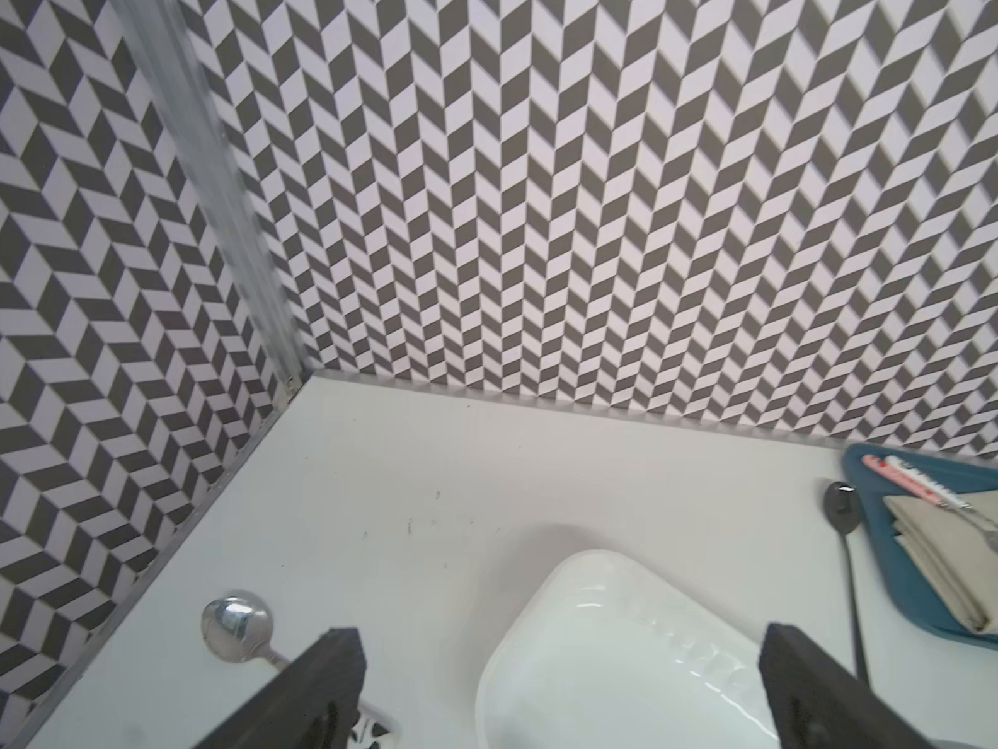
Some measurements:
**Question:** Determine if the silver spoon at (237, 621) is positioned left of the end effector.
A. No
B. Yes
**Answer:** B

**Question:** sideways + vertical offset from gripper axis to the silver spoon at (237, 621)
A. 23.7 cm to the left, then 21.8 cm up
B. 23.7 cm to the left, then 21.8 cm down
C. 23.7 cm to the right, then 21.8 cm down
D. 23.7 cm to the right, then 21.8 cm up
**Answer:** B

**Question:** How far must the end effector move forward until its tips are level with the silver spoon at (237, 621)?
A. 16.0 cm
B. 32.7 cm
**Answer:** A

